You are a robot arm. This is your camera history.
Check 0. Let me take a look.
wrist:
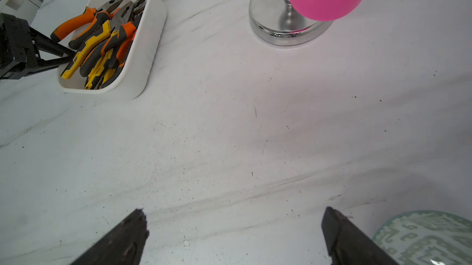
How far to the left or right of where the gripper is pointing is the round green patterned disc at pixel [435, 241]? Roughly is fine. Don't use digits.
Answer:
Nineteen centimetres to the right
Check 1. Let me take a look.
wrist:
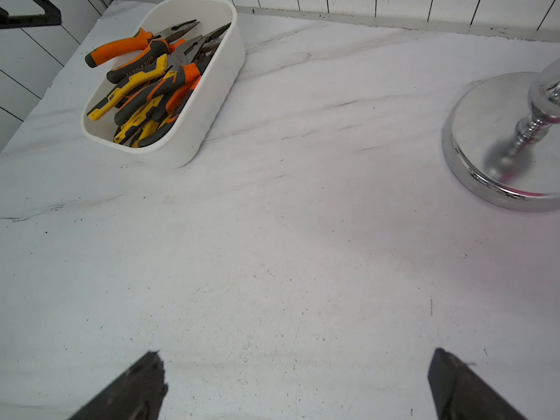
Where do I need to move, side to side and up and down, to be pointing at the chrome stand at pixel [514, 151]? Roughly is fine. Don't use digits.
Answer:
Twenty-two centimetres to the right / one centimetre up
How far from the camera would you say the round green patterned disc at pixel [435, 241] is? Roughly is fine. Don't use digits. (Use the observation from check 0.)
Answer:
Eighteen centimetres
